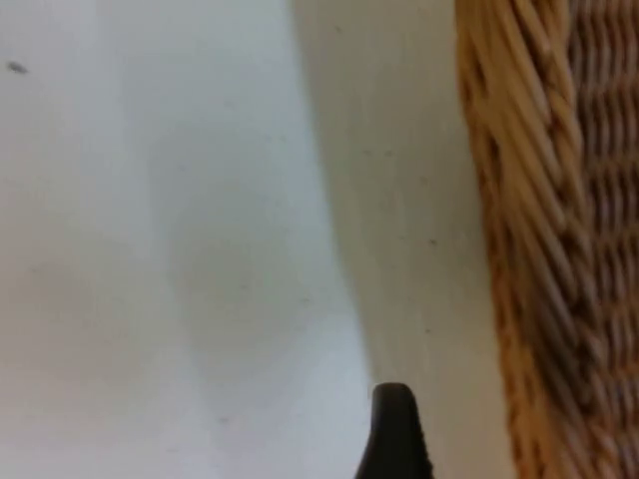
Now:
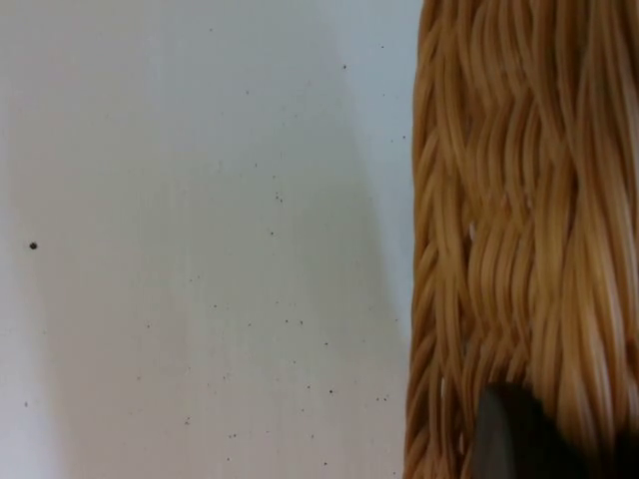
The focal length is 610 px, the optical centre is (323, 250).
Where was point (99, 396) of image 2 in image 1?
[107, 243]
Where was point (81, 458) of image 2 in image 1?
[96, 318]
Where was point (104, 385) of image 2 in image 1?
[111, 230]
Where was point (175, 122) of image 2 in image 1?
out of view
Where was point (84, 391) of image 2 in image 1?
[87, 238]
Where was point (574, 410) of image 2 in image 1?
on the gripper
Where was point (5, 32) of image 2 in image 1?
out of view
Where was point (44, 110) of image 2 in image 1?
out of view
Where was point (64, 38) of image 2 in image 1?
out of view
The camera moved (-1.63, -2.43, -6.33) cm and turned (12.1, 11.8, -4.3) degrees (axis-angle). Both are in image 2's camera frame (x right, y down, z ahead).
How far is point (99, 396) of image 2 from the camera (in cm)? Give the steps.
Match in image 1: (107, 243)
Lens distortion: small
Without the rotation = (107, 243) rotated by (-12.1, -11.8, 4.3) degrees = (-58, 356)
Shift in x = -58 − 99 = -157 px
Pixels from centre = -58 − 323 = -381 px
Depth = (focal length × move right − pixels from centre × move ahead) ÷ shift = (610 × (-1.63) − (-381) × (-6.33)) ÷ (-157) = (-994.3 − 2411.73) ÷ (-157) = -3406.03 ÷ (-157) = 21.7 cm
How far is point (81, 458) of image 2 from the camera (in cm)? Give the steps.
Match in image 1: (96, 318)
Lens distortion: small
Without the rotation = (96, 318) rotated by (-12.1, -11.8, 4.3) degrees = (-88, 444)
Shift in x = -88 − 81 = -169 px
Pixels from centre = -88 − 323 = -411 px
Depth = (focal length × move right − pixels from centre × move ahead) ÷ shift = (610 × (-1.63) − (-411) × (-6.33)) ÷ (-169) = (-994.3 − 2601.63) ÷ (-169) = -3595.93 ÷ (-169) = 21.3 cm
